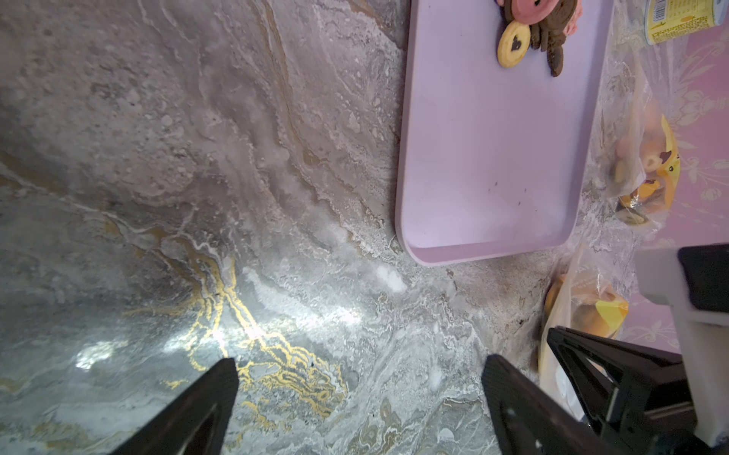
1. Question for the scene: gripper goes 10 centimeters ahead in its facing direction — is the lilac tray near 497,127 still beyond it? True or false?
True.
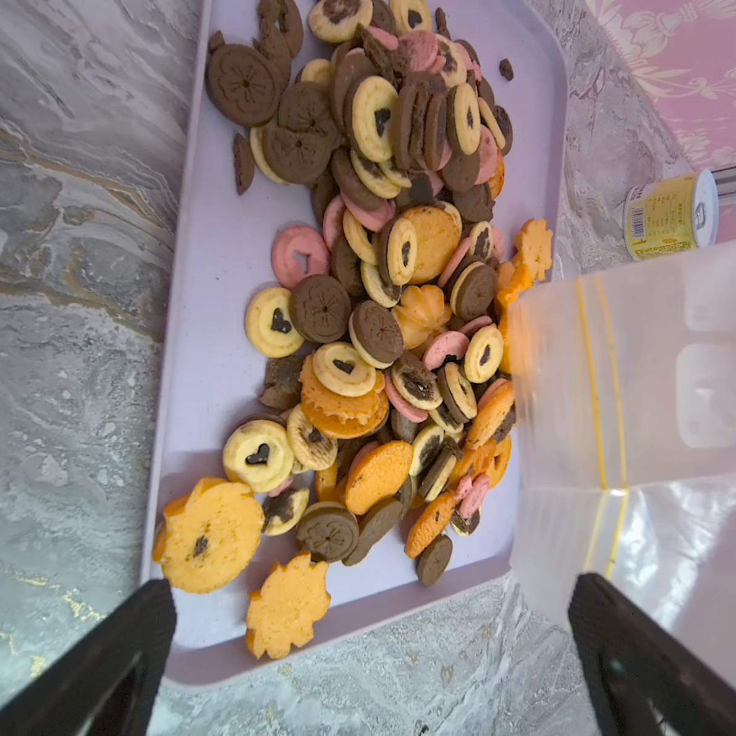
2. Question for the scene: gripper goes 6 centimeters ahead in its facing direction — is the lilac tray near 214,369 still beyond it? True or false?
True.
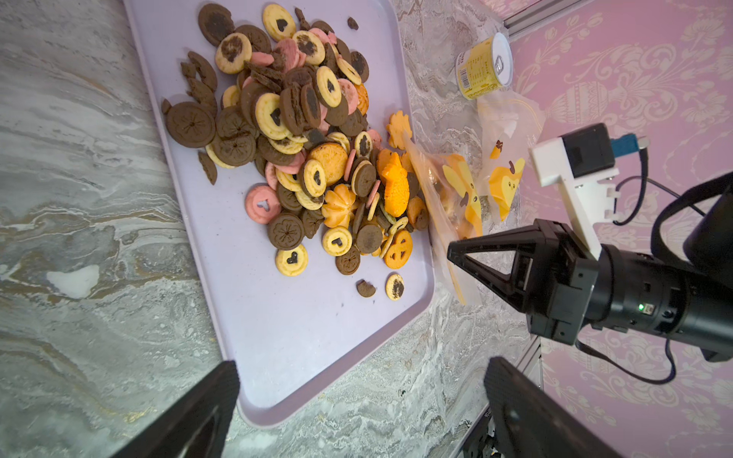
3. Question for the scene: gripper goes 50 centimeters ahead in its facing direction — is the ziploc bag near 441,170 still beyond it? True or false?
False.
